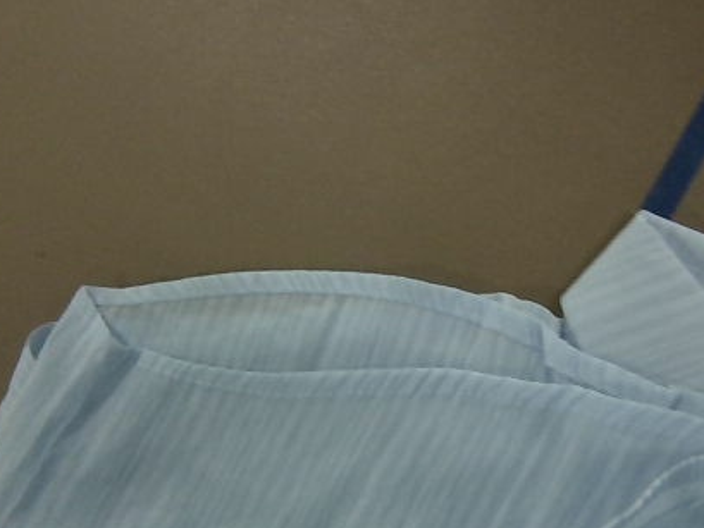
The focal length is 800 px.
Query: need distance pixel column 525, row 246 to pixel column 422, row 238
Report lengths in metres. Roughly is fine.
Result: About 0.03 metres apart.
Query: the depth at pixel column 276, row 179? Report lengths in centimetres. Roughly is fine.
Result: It's roughly 28 centimetres from the lens.
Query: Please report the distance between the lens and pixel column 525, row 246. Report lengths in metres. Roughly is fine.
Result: Roughly 0.26 metres from the viewpoint.
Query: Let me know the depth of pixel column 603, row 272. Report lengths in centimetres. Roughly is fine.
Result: Estimated at 24 centimetres.
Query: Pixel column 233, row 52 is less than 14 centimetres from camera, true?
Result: Nope
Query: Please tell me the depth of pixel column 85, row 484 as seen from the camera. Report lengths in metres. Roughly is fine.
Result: Close to 0.29 metres.
